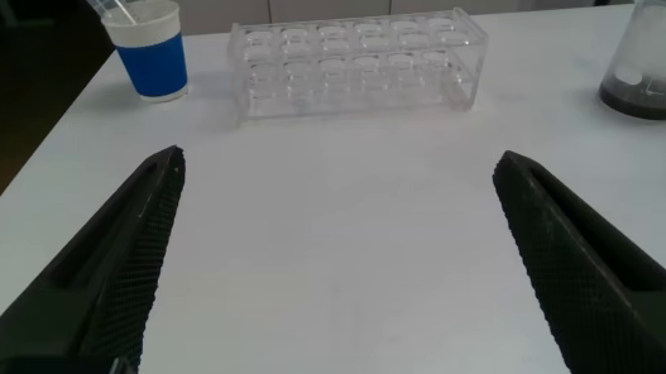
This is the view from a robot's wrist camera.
Input: Which one is closer up, the surface at <455, 49> or the surface at <473, 370>?
Output: The surface at <473, 370>
Input: Determine whether the surface at <563, 224> or the surface at <410, 158> is closer to the camera.
Output: The surface at <563, 224>
Input: Which is the more faraway one, the paper cup at <148, 48> or the surface at <1, 89>?
Output: The surface at <1, 89>
Input: Estimate depth: the surface at <140, 97>. Give it in centimetres. Say it as you would aloud.
Output: Forty-five centimetres
Input: Tell me the distance from the viewpoint to the surface at <5, 94>. Give it in centimetres. Say it as you would aloud.
Output: Two hundred two centimetres
Input: How far from the surface at <473, 370> is the paper cup at <148, 48>? Give it in centimetres. Say it as you would aloud.
Output: Thirty-nine centimetres
Input: Taking depth into account, what's the distance between the surface at <455, 49> and the surface at <563, 224>? Give it in centimetres. Say it as you would aloud.
Output: Thirty-three centimetres
